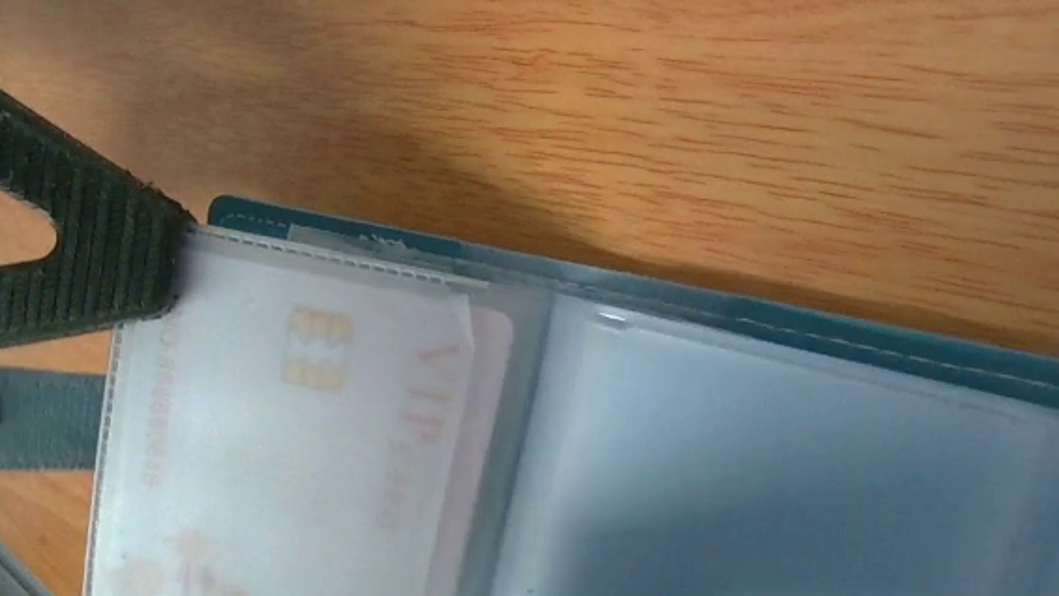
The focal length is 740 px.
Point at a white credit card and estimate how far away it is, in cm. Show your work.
Position in the image: (285, 409)
Edges: (96, 499), (434, 556)
Apparent size = √((434 − 96)² + (556 − 499)²) = 343 px
True size ≈ 5.0 cm
Depth = focal length × true size / apparent size = 740 × 5.0 / 343 = 10.8 cm
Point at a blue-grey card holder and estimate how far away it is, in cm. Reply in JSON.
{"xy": [773, 520], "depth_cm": 9.1}
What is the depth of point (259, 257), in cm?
10.1
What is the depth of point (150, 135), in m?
0.186
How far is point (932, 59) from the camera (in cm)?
8.8
